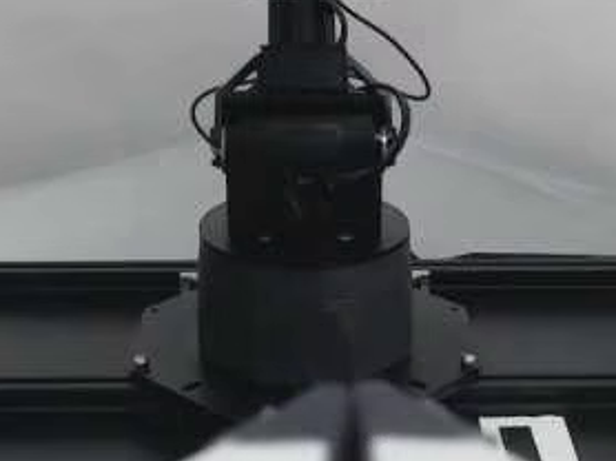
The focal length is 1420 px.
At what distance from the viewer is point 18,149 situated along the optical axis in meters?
1.037

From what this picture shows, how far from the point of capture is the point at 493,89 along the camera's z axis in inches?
39.98

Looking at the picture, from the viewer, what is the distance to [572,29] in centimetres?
97.3

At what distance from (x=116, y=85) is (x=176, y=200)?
0.093 m

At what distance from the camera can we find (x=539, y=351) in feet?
2.700

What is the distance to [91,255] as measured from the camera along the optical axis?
0.987 metres

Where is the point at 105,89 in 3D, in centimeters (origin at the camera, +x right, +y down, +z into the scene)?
(-14.6, -10.1, 103.5)

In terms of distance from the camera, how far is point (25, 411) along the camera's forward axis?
29.92 inches

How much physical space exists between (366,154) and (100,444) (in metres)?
0.226

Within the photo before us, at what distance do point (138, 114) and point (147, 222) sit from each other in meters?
0.082

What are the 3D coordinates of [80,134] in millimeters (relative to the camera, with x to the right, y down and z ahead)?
(-165, -70, 1044)

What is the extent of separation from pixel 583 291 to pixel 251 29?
0.321 metres

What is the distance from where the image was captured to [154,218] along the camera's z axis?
3.385ft

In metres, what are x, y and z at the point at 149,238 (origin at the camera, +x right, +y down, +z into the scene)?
(-0.114, 0.006, 1.022)

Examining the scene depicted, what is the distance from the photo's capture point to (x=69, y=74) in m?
1.024

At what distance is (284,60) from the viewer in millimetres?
618
